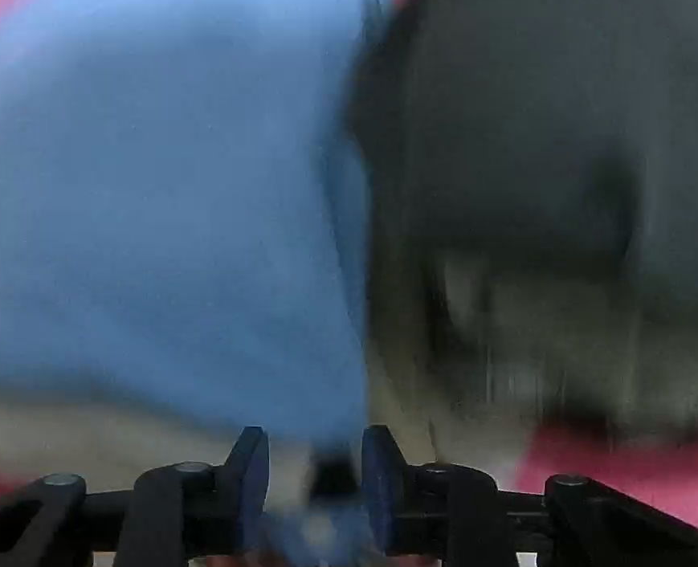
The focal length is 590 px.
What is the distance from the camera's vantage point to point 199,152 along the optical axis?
257 mm

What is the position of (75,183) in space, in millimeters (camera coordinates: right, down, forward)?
(-123, -46, 252)

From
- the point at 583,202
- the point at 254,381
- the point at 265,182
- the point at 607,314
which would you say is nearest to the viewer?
the point at 583,202

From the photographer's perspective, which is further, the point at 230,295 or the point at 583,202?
the point at 230,295

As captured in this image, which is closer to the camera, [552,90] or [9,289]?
[552,90]

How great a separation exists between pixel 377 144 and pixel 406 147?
1.9cm

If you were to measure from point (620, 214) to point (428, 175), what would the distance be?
0.053 metres

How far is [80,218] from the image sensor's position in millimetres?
242

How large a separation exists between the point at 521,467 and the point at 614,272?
0.180 metres

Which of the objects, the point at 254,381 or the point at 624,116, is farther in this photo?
the point at 254,381

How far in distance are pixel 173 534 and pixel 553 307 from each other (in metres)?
0.140

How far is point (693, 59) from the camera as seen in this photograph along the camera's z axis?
0.148 meters

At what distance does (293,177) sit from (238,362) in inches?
3.28

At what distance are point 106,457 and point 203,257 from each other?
0.289 ft

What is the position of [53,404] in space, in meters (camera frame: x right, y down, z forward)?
(-0.116, 0.047, 0.216)

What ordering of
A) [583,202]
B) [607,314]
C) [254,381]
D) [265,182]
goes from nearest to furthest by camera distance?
1. [583,202]
2. [607,314]
3. [254,381]
4. [265,182]

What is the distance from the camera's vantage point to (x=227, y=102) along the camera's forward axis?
0.887ft

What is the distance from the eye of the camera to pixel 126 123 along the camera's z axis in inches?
10.48

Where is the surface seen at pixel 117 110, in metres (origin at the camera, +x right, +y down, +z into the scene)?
(-0.111, -0.085, 0.270)

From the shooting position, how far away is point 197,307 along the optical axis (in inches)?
8.78

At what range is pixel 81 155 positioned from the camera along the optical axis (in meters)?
0.259

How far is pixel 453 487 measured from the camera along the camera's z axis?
9.4 centimetres

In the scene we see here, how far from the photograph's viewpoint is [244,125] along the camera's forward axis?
26.4cm
